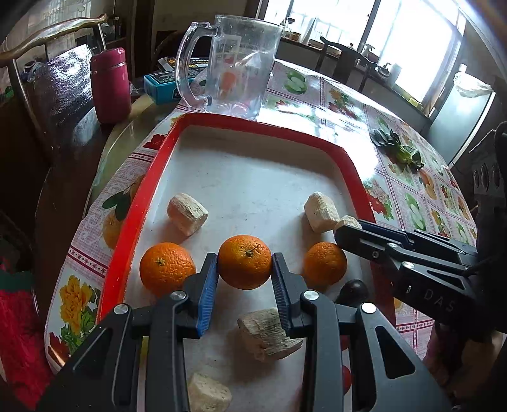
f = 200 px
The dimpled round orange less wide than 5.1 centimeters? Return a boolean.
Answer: True
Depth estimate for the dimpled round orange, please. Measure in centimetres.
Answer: 10.7 centimeters
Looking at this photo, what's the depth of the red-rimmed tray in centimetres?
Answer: 12.9 centimeters
